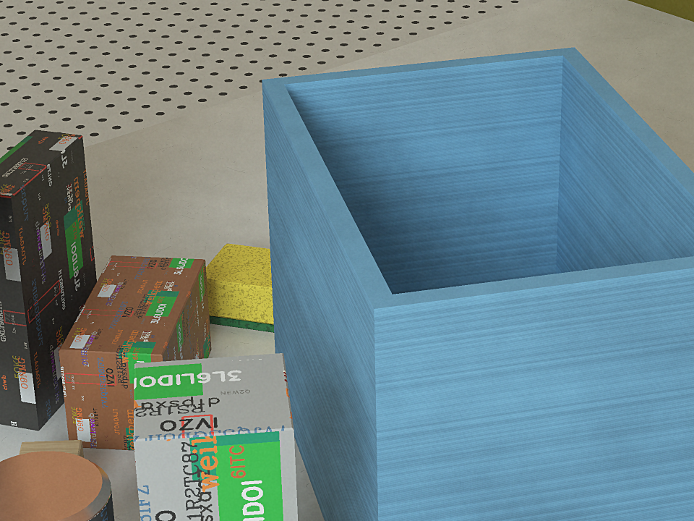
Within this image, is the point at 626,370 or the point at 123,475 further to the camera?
the point at 123,475

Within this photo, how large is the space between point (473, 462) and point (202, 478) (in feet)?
0.51

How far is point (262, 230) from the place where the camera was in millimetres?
1426

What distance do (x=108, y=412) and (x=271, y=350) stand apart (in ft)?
0.52

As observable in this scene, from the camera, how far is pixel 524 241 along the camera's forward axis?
119.1 centimetres

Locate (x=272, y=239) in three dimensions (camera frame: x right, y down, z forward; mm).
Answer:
(-47, -13, 1152)

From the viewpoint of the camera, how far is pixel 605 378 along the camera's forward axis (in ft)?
2.95

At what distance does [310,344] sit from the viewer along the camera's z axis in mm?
1051

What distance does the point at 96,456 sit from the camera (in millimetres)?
1146

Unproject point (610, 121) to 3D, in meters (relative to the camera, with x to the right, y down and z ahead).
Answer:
(0.154, -0.081, 1.065)

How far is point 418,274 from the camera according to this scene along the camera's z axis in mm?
1185

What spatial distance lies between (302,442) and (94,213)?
405 mm

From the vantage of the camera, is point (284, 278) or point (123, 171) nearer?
point (284, 278)

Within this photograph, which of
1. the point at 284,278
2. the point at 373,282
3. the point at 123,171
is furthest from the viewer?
the point at 123,171

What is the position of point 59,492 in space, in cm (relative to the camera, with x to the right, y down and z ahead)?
(-14.5, 11.7, 91.8)

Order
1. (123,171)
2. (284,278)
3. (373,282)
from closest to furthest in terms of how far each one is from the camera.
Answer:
1. (373,282)
2. (284,278)
3. (123,171)

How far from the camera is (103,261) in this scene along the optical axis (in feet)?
4.54

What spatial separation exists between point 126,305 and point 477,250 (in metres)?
0.23

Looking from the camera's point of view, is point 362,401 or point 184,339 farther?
point 184,339

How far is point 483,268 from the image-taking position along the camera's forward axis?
1.19m

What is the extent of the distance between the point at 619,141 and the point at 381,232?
18.2 cm

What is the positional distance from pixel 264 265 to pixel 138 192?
23.7cm

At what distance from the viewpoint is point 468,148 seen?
1152mm
